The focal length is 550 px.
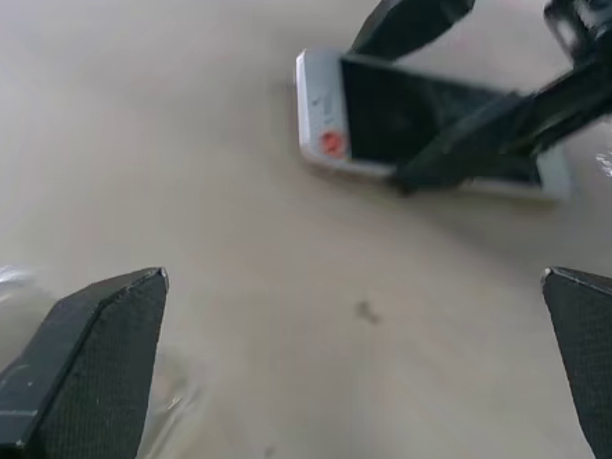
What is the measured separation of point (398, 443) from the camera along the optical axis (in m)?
0.133

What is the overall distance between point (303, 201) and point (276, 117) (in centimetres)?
4.3

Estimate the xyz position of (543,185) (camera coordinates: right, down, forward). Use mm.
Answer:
(98, -18, 227)

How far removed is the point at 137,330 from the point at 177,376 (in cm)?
4.6

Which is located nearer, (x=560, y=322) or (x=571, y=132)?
(x=560, y=322)

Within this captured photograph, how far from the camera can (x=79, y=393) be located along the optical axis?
64 millimetres

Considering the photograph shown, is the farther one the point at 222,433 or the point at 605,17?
the point at 605,17

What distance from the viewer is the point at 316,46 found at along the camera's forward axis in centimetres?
25.3

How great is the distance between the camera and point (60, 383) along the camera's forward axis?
0.199ft

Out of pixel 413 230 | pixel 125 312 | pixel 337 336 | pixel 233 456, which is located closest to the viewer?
pixel 125 312

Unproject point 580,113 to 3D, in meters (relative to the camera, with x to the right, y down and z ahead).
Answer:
(0.086, -0.036, 0.172)

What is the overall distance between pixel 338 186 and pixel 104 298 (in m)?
0.125

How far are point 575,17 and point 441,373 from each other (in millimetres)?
117

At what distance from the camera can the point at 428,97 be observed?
0.739 feet

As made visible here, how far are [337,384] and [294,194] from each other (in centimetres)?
6.8

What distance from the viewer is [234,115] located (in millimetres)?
201

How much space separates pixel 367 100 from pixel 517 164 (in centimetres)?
6.3

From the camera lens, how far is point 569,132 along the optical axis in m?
0.176

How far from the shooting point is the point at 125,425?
77 millimetres

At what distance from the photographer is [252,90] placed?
8.44 inches

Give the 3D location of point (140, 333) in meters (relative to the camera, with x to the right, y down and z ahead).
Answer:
(-0.027, 0.017, 0.087)

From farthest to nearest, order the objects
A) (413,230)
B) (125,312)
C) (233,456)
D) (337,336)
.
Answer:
(413,230), (337,336), (233,456), (125,312)

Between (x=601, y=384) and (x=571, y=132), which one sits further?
(x=571, y=132)
